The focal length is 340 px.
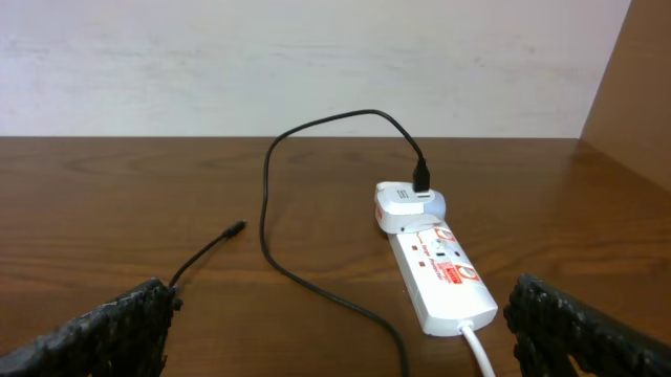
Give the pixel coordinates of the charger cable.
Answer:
(263, 204)

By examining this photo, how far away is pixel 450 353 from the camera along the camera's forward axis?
259 mm

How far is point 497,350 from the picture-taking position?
26.1 cm

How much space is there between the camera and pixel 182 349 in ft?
0.861

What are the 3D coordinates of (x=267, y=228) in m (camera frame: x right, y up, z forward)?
(-0.073, -0.048, 0.389)

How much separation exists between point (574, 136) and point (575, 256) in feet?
1.266

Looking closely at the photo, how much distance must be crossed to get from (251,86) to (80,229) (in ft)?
1.033

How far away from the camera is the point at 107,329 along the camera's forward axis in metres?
0.070

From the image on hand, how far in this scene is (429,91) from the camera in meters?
0.580

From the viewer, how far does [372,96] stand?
57.8 centimetres

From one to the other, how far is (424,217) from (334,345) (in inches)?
5.91

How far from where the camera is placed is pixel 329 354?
25.8cm

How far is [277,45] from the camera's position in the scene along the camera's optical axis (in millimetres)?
527

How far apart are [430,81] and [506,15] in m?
0.148

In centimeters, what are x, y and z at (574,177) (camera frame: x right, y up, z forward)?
(35.5, 1.4, 49.5)

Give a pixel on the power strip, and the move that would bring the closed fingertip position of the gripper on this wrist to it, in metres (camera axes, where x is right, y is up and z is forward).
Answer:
(446, 274), offset (0.099, -0.042, 0.201)

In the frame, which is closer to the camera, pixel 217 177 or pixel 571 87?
pixel 217 177

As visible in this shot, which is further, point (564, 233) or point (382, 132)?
point (382, 132)

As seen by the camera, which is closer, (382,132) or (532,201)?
(532,201)
